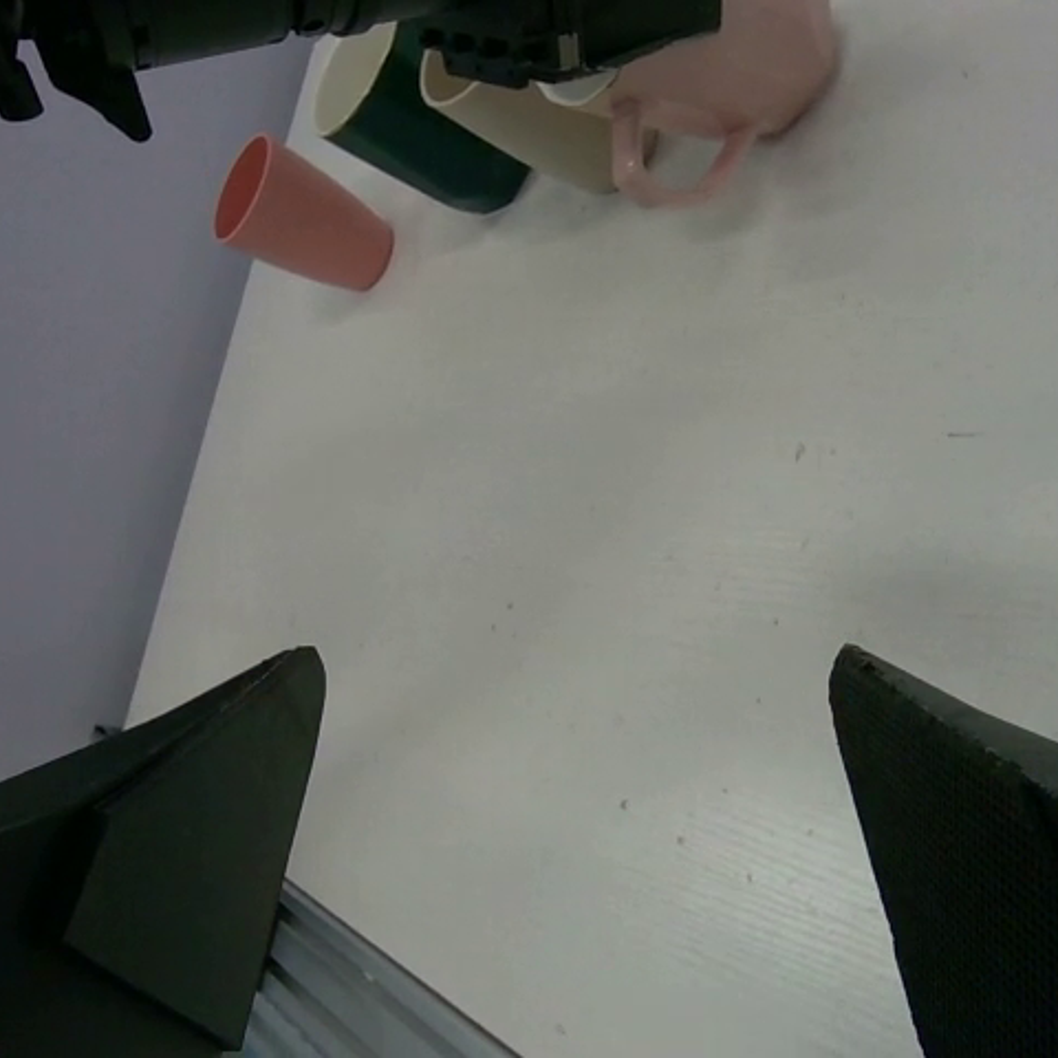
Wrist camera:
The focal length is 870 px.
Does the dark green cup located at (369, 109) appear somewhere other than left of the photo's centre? no
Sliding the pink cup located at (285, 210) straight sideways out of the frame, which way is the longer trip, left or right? right
